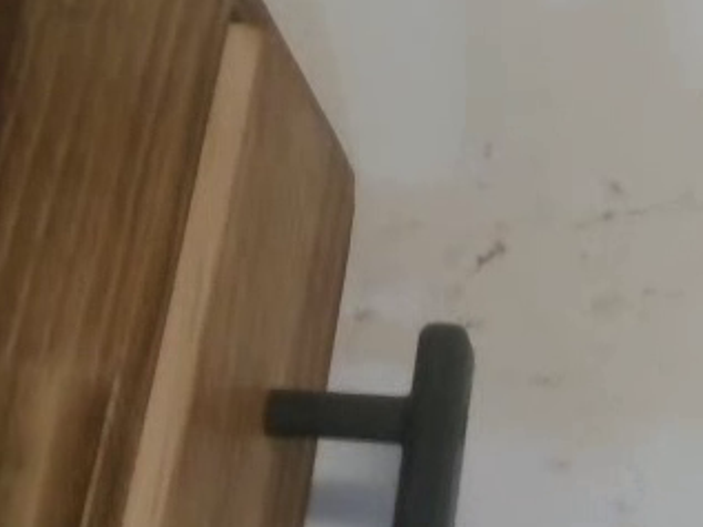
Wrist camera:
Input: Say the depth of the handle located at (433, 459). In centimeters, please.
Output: Approximately 35.5 cm.
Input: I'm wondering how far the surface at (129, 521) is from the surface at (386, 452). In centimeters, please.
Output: Straight line: 13.9 cm.
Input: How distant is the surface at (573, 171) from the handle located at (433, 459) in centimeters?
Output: About 14.4 cm apart.
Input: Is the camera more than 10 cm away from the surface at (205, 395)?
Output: Yes.
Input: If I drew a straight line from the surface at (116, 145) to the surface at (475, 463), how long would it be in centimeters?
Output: They're about 15.7 cm apart.
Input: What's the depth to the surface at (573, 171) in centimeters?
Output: Looks like 45.9 cm.
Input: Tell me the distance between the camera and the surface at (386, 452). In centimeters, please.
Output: I'd estimate 42.9 cm.
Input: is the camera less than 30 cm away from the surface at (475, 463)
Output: No.
